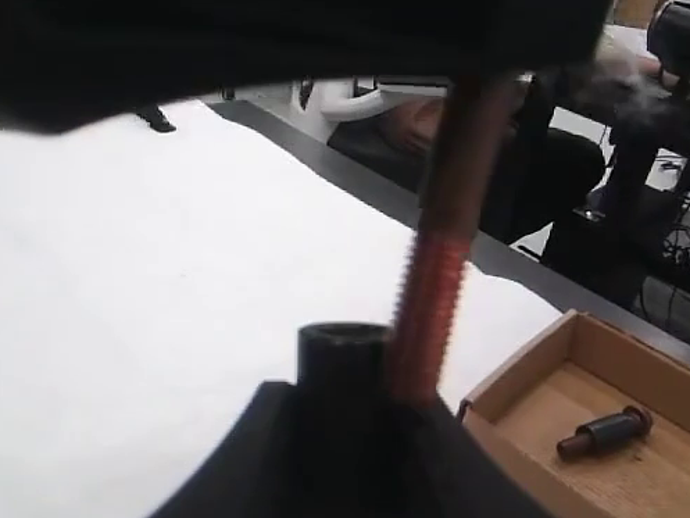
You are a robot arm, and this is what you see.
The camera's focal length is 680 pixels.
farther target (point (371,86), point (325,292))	Point (371,86)
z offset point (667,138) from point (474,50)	1127mm
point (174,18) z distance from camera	77mm
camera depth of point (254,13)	81mm
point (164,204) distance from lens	592mm
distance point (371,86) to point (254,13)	1475mm
